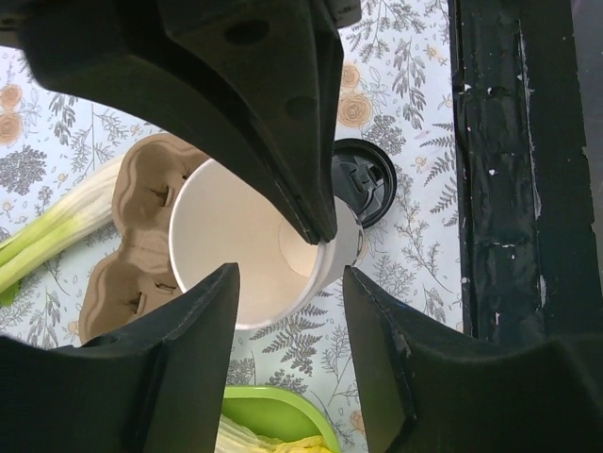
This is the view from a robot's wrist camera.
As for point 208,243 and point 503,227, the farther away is point 503,227.
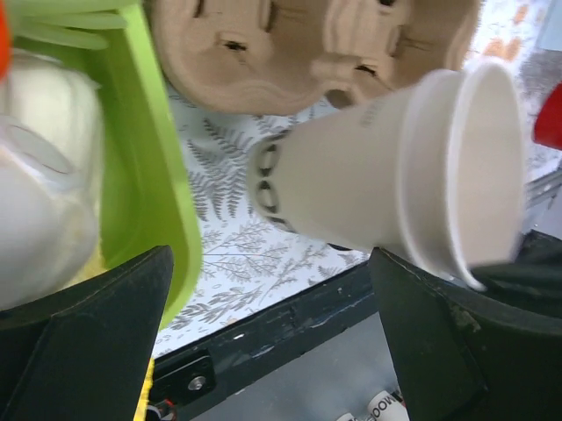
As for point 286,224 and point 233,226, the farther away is point 233,226.
